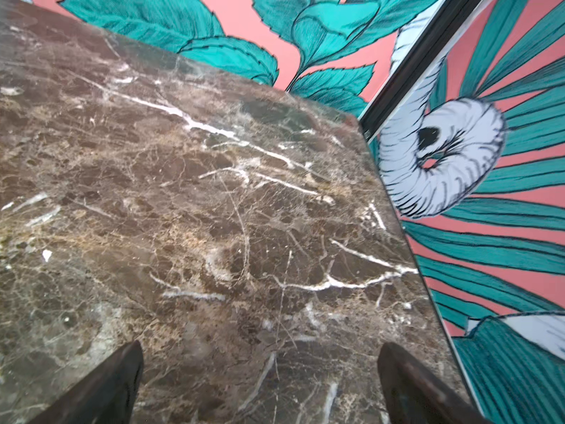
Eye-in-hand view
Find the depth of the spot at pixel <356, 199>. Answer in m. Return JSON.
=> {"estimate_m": 0.328}
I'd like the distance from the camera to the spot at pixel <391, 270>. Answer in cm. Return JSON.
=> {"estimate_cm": 28.1}
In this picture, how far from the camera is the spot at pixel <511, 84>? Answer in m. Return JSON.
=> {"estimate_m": 0.323}
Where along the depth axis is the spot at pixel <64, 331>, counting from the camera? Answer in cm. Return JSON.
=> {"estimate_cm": 13.3}
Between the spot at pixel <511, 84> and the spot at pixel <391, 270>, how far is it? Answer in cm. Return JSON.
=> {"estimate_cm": 26.0}
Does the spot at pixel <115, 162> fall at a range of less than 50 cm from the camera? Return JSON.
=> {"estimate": true}
